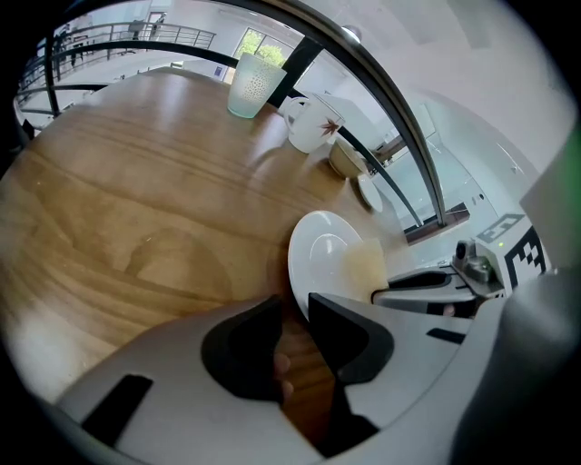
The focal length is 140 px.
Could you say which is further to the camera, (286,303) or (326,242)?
(326,242)

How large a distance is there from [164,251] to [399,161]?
4142mm

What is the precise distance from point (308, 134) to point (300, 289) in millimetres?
240

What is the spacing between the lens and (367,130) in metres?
1.522

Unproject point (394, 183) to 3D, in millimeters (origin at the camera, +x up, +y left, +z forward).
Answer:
(255, -526, 592)

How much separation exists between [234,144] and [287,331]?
0.711 ft

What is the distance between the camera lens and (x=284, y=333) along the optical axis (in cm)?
9.8

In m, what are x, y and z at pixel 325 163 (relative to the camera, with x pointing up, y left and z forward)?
(0.153, -0.073, 0.285)

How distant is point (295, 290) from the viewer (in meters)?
0.110

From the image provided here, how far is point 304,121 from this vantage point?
0.192 m

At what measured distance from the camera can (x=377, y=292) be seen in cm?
13.1

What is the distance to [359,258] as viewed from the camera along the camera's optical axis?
0.464 ft

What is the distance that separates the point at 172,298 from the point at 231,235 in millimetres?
64

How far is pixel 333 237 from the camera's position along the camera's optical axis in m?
0.179

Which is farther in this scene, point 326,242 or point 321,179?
point 321,179

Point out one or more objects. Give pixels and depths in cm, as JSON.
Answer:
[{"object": "white plate", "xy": [321, 260], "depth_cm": 15.2}]

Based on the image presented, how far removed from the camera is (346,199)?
0.872 ft

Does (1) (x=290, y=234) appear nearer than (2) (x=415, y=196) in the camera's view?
Yes
